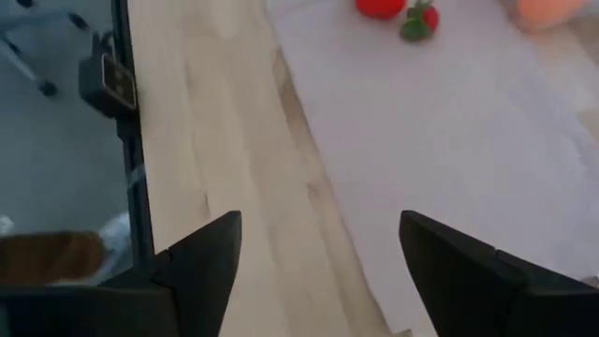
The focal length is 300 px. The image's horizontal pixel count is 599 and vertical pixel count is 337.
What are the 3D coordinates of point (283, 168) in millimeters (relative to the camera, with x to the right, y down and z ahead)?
(-13, -2, 289)

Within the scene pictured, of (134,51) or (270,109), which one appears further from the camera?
(134,51)

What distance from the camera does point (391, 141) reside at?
28.5 cm

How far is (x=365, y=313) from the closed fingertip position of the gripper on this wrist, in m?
0.17

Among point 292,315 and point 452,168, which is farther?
point 452,168

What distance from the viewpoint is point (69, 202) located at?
1264 mm

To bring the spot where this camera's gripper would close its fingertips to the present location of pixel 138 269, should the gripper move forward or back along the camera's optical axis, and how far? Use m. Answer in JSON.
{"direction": "back", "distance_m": 0.045}

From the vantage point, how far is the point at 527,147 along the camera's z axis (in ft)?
0.89

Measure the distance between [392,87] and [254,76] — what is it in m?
0.14

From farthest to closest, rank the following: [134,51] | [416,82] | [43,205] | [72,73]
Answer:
[72,73], [43,205], [134,51], [416,82]

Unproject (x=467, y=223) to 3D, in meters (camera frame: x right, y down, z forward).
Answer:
(0.145, 0.044, 0.257)

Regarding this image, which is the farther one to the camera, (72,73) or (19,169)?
(72,73)

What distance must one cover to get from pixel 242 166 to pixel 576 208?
291mm

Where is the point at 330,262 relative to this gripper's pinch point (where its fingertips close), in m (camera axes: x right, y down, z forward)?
(0.018, 0.060, 0.151)

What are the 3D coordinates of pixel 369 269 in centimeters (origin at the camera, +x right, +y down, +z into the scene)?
(6.0, 8.2, 25.4)

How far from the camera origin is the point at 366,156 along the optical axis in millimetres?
284

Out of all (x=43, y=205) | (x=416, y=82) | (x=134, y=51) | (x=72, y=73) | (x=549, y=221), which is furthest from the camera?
(x=72, y=73)

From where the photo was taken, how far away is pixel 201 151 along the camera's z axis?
30.5 cm

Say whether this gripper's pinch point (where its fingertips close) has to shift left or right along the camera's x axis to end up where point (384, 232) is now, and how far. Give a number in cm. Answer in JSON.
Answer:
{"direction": "right", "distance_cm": 6.4}

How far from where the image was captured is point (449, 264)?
0.08m

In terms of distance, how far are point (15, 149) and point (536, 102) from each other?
186.8 centimetres

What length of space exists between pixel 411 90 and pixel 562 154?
14.2 cm

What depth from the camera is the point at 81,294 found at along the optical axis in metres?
0.04

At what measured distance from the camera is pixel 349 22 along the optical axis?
0.33 m

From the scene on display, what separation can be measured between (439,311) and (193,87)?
31.6cm

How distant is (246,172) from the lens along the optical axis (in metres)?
0.29

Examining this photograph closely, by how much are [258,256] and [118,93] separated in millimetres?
208
